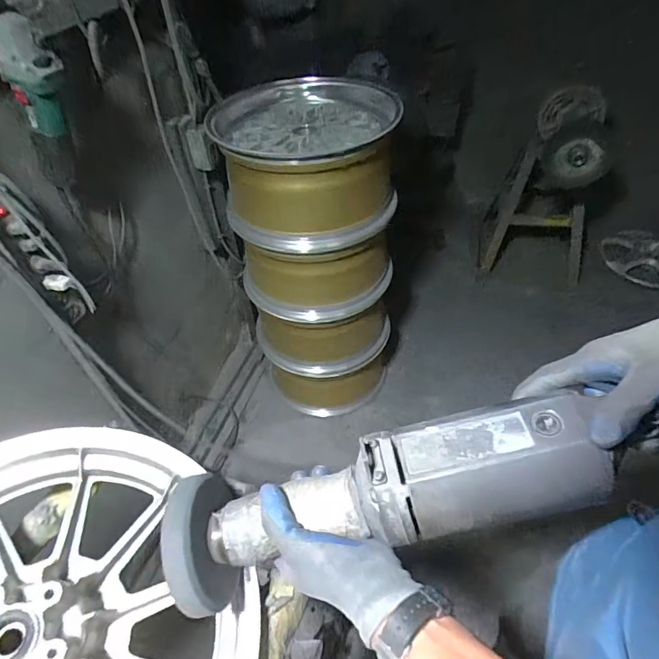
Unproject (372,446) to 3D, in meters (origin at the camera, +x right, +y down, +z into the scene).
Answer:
(0.037, 0.099, 0.367)

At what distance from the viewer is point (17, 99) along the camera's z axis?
0.668 m

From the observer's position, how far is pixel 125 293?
107.3 centimetres

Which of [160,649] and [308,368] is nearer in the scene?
[160,649]

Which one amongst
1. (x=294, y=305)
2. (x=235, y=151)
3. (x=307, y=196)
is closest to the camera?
(x=235, y=151)

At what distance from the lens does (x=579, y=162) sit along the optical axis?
141.2 cm

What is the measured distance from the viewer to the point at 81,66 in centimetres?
84.2

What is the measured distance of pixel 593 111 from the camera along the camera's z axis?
1.517m

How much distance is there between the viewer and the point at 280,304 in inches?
49.51

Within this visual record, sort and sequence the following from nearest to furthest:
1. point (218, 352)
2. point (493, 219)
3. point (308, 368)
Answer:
point (308, 368), point (218, 352), point (493, 219)

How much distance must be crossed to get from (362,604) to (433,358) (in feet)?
5.866

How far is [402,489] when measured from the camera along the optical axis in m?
0.344

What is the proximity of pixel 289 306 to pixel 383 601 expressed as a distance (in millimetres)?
980

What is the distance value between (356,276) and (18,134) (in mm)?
805

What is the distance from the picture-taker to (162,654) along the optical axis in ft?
1.477

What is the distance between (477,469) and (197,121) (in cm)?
121.1

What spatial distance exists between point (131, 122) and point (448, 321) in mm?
1578

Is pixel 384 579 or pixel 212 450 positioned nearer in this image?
pixel 384 579

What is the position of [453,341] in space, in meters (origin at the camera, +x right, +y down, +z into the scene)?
(0.605, 0.057, 2.120)

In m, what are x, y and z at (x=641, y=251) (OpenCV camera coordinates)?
(1.545, -0.384, 2.151)

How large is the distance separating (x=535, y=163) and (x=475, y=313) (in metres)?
0.721

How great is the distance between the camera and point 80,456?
543 millimetres

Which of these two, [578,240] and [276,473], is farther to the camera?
[578,240]
